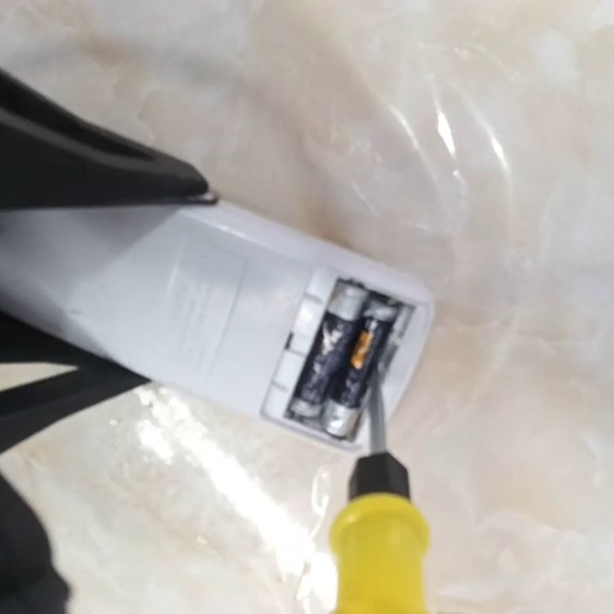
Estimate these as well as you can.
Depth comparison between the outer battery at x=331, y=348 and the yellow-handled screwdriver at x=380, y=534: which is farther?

the outer battery

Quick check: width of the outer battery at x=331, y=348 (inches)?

The outer battery at x=331, y=348: about 0.4 inches.

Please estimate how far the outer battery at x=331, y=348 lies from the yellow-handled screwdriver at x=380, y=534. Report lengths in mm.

It's about 72 millimeters.

